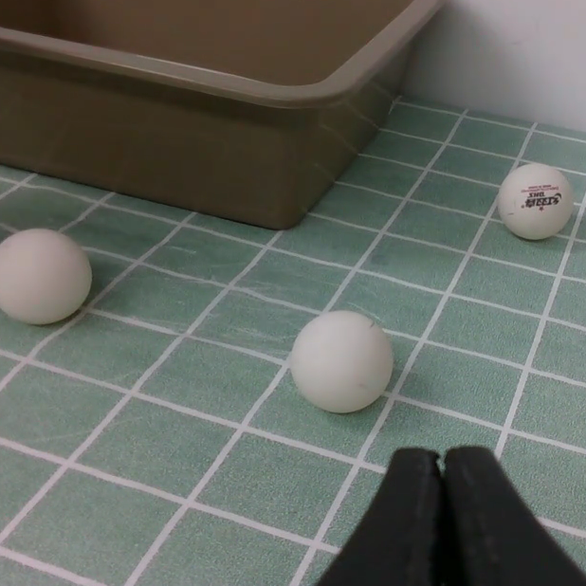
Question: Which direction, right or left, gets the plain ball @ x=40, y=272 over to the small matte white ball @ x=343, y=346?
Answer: right

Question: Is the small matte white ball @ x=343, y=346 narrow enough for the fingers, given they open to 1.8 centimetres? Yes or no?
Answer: no

